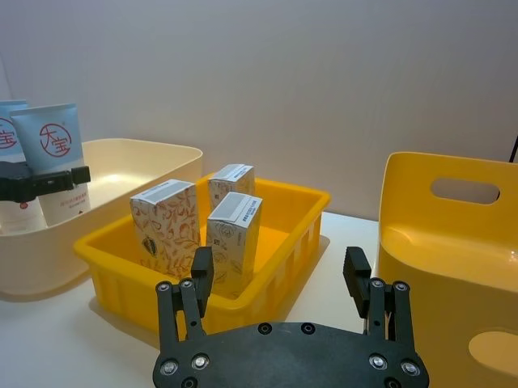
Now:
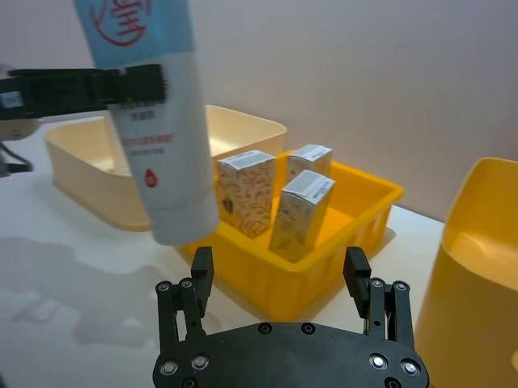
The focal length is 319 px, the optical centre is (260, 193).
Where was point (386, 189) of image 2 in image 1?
[313, 197]
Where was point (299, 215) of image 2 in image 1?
[231, 242]
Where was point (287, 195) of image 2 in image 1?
[214, 223]
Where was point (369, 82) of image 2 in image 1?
[277, 95]
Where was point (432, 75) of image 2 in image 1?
[333, 83]
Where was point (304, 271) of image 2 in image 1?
[248, 305]
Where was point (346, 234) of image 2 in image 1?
[284, 251]
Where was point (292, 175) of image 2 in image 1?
[217, 200]
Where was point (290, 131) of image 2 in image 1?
[206, 154]
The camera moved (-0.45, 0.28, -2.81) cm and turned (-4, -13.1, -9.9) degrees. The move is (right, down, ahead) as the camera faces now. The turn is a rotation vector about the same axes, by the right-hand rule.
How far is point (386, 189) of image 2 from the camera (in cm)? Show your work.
Match in image 1: (313, 197)
Lens distortion: small
With the camera's turn undone = (313, 197) rotated by (4, 13.1, 9.9) degrees = (392, 191)
Disparity in x = 392 − 386 = 6 px, too small to triangulate
Depth ≈ 41.2 cm
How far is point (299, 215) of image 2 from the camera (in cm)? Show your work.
Match in image 1: (231, 242)
Lens distortion: small
With the camera's turn undone = (231, 242) rotated by (4, 13.1, 9.9) degrees = (298, 220)
Disparity in y = 220 − 215 = 5 px, too small to triangulate
Depth ≈ 29.4 cm
